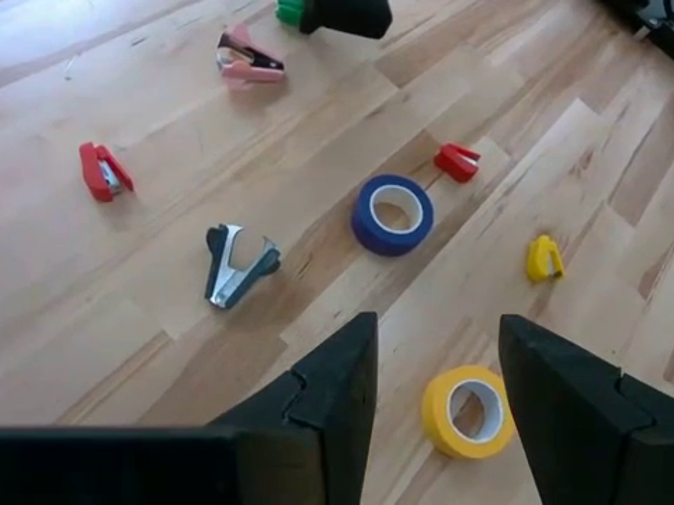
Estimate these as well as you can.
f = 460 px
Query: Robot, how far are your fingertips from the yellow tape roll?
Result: ~0.234 m.
